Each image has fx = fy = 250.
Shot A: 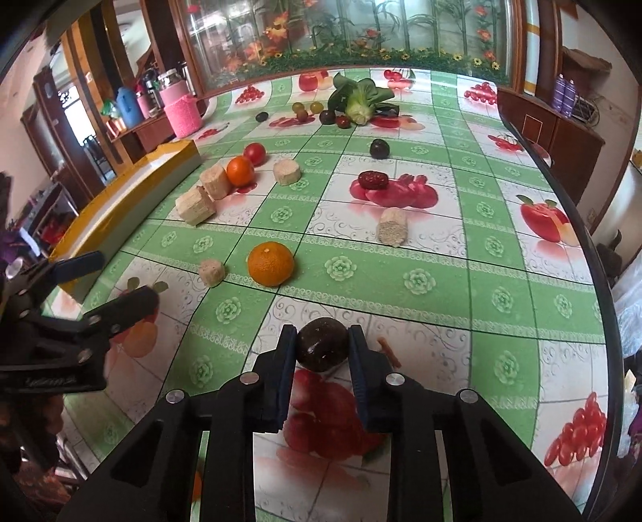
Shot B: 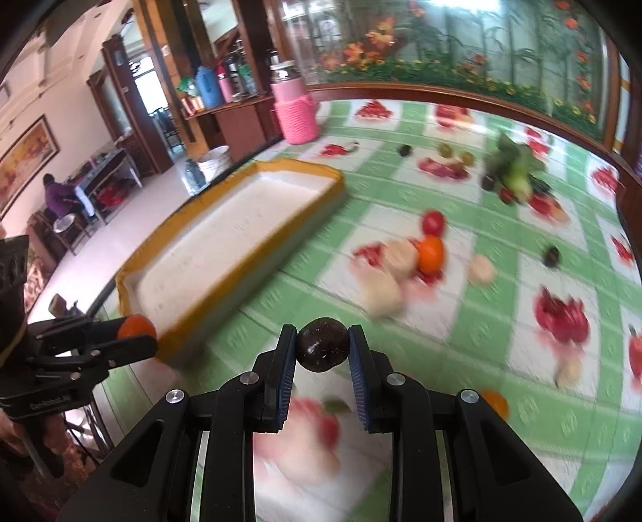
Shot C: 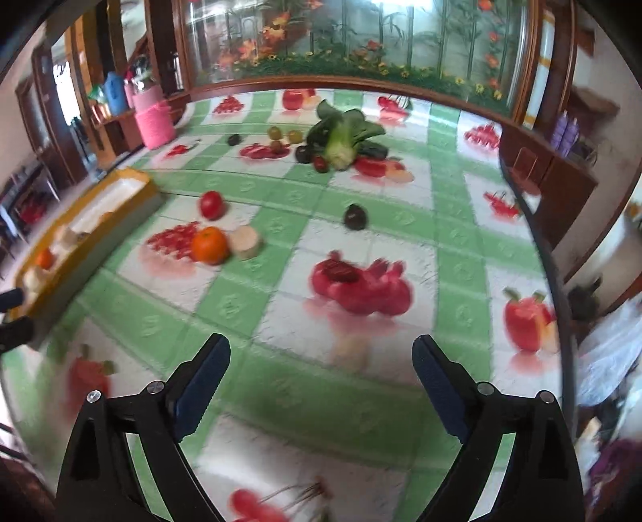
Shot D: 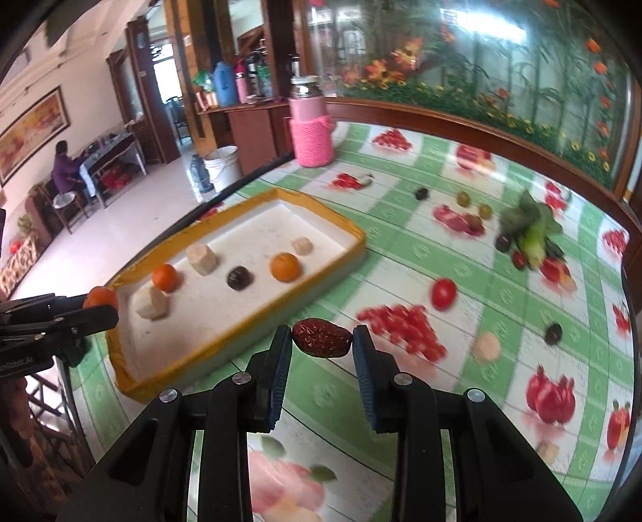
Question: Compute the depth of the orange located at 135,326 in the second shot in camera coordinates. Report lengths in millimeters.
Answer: Roughly 139 mm.

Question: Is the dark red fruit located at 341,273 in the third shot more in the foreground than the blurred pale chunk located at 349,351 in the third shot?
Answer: No.

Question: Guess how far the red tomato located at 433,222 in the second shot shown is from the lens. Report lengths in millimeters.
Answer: Roughly 230 mm.

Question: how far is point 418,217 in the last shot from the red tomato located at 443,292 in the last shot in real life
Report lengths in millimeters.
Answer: Roughly 153 mm.

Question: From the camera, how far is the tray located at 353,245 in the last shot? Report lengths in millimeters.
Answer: Roughly 243 mm.

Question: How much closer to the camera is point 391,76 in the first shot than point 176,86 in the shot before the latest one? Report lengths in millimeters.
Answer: 668 mm.

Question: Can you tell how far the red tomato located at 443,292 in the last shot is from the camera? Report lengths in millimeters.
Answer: Roughly 218 mm.

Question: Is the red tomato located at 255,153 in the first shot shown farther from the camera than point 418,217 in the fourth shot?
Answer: No.

